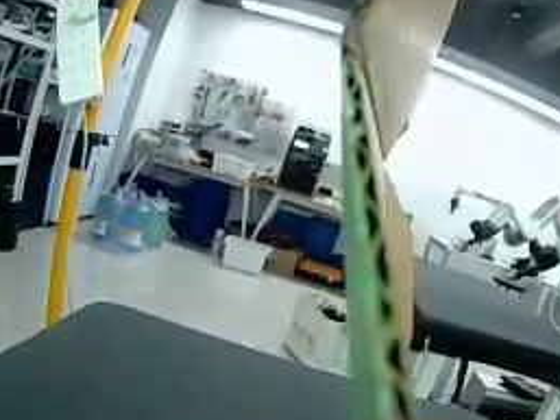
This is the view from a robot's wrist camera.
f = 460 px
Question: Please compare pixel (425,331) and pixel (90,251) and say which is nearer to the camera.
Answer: pixel (425,331)

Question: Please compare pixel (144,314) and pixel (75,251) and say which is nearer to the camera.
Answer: pixel (144,314)

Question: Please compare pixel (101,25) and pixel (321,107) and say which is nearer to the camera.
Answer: pixel (101,25)

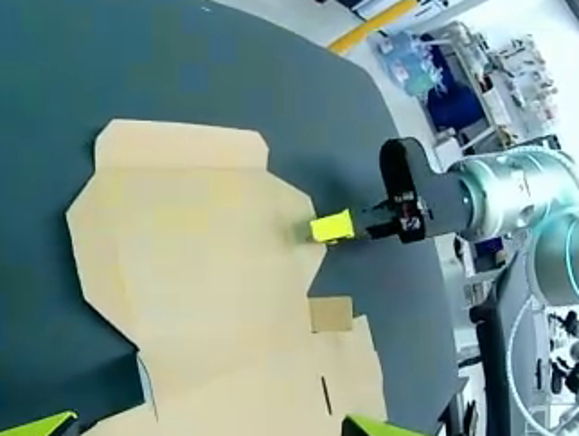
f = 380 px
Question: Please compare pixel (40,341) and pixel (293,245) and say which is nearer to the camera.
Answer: pixel (40,341)

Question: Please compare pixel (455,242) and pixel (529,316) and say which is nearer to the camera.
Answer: pixel (529,316)

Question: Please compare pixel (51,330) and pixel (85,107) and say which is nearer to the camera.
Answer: pixel (51,330)

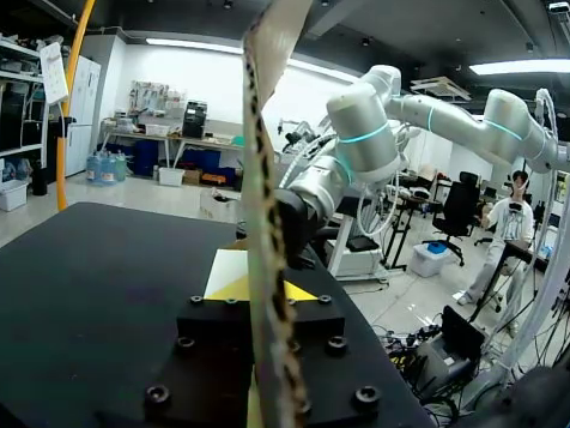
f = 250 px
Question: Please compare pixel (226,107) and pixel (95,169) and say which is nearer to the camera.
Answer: pixel (95,169)

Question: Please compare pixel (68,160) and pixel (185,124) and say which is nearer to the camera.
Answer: pixel (68,160)

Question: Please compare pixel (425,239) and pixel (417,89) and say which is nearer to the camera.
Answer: pixel (425,239)

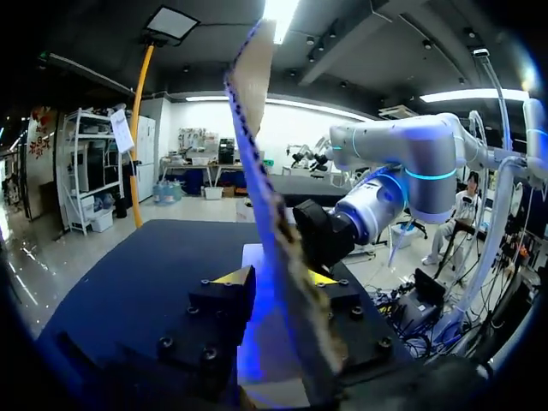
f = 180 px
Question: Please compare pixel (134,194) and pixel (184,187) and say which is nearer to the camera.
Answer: pixel (134,194)

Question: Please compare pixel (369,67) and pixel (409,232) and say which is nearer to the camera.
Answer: pixel (409,232)

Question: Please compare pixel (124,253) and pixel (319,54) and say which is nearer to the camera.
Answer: pixel (124,253)

